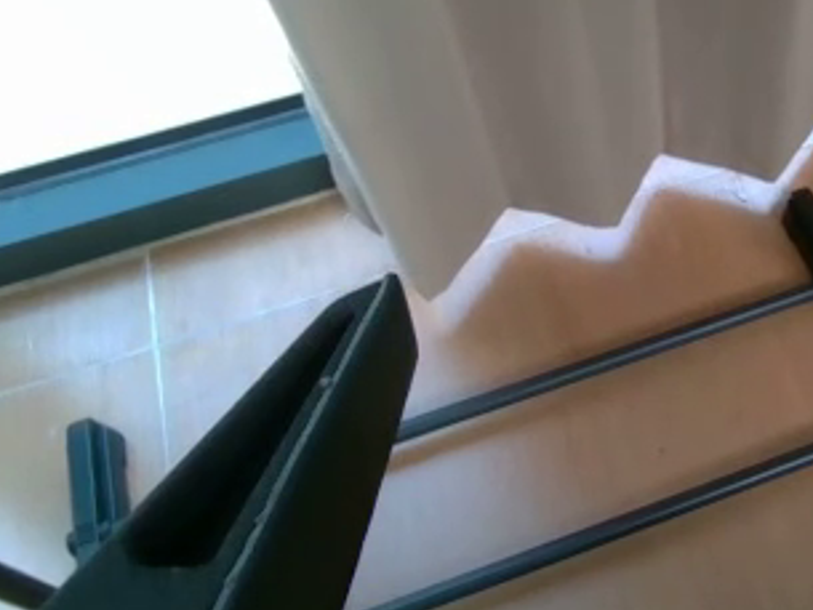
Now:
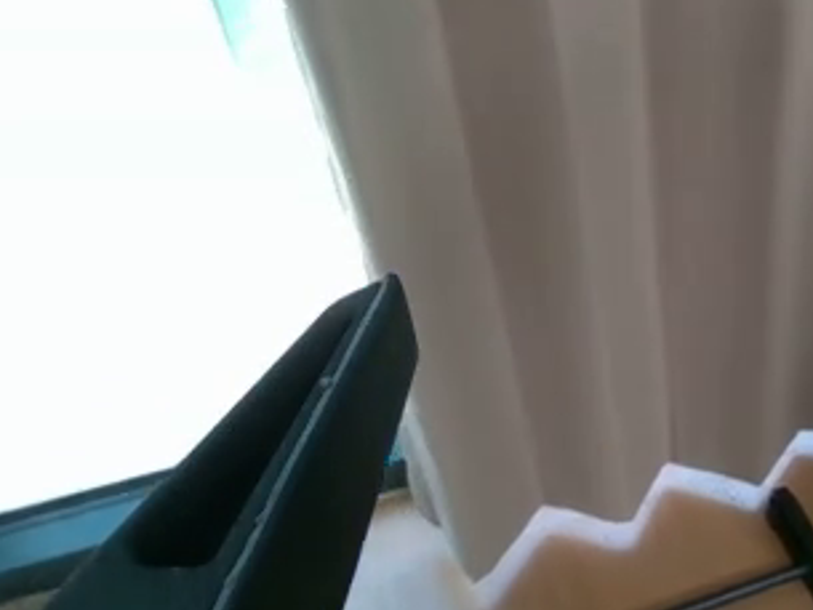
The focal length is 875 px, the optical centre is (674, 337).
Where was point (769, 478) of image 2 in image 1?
[785, 173]
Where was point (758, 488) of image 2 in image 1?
[772, 186]
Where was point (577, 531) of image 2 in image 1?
[551, 238]
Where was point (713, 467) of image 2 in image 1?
[716, 161]
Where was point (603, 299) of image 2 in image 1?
out of view
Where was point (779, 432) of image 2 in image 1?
[801, 125]
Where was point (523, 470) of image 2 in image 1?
[478, 161]
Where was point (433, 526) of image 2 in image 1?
[373, 233]
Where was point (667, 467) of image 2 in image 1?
[660, 161]
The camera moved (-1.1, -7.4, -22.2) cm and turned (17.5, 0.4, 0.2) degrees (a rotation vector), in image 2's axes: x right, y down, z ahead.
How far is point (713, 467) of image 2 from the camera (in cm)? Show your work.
In image 1: (716, 161)
Lens distortion: small
With the camera's turn undone = (716, 161) rotated by (-17.5, -0.4, -0.2) degrees = (709, 431)
Parallax in y = 431 - 467 = -36 px
Pixels from centre = 431 - 337 = 94 px
Depth = (focal length * move down - pixels from centre * move ahead) / parallax = (875 * (-7.4) - 94 * (-22.2)) / (-36) = (-6475 - (-2086.8)) / (-36) = -4388.2 / (-36) = 121.9 cm
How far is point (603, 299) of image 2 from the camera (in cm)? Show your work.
In image 1: out of view, so can't triangulate
Depth ≈ 93.4 cm
